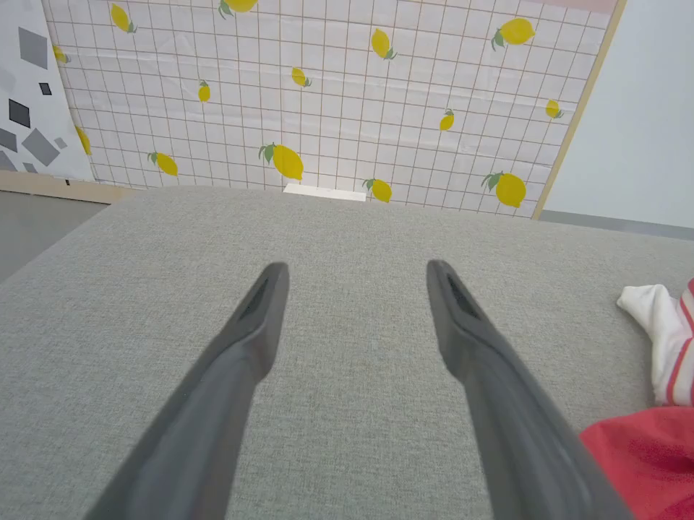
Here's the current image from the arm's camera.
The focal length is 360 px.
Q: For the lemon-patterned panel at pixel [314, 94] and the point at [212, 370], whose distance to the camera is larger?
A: The farther one is the lemon-patterned panel at pixel [314, 94].
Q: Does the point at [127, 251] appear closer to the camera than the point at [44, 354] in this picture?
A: No.
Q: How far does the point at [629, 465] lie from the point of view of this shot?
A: 175 millimeters from the camera.
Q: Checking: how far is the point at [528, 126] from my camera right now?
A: Its depth is about 809 millimeters.
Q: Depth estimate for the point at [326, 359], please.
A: Close to 226 millimeters.
